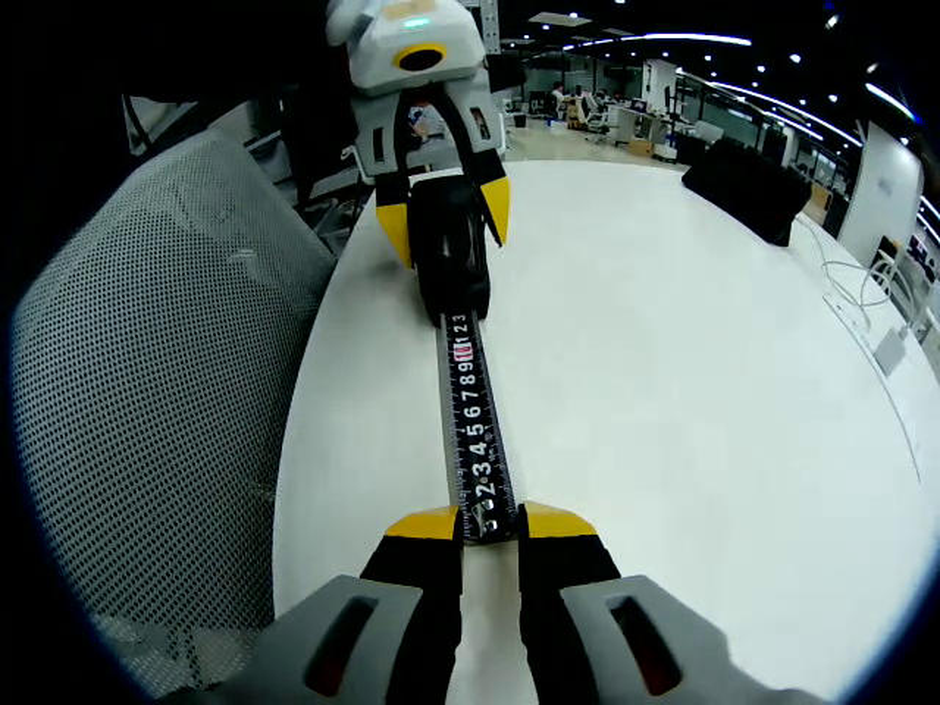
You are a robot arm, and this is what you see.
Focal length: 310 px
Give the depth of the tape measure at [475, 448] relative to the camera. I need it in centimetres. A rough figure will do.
Around 14 centimetres
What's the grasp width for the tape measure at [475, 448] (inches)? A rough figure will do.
Around 1 inch
